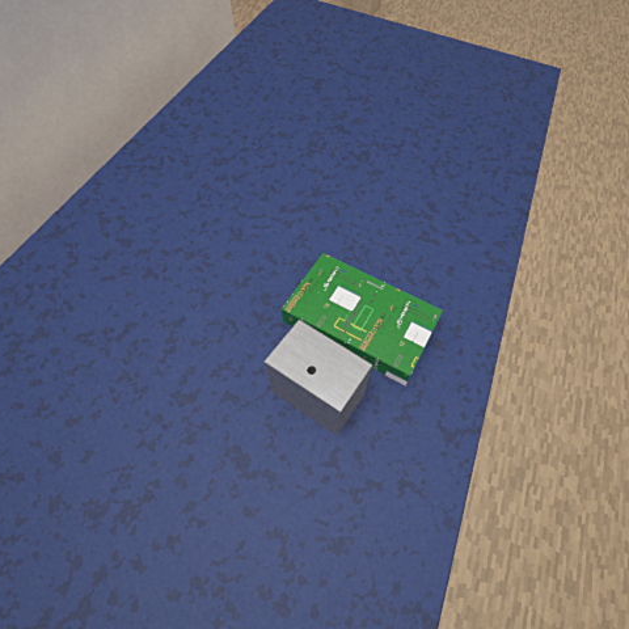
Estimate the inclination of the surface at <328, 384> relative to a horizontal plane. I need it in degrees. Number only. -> 0
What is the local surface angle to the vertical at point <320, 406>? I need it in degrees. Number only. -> 1
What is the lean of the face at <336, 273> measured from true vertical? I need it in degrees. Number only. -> 90
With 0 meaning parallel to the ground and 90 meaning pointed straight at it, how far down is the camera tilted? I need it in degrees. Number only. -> 60
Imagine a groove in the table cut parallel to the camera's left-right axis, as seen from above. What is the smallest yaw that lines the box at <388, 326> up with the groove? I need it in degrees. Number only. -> 31
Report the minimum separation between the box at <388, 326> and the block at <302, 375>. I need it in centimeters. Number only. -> 2
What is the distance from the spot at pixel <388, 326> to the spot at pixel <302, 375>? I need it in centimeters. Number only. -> 12
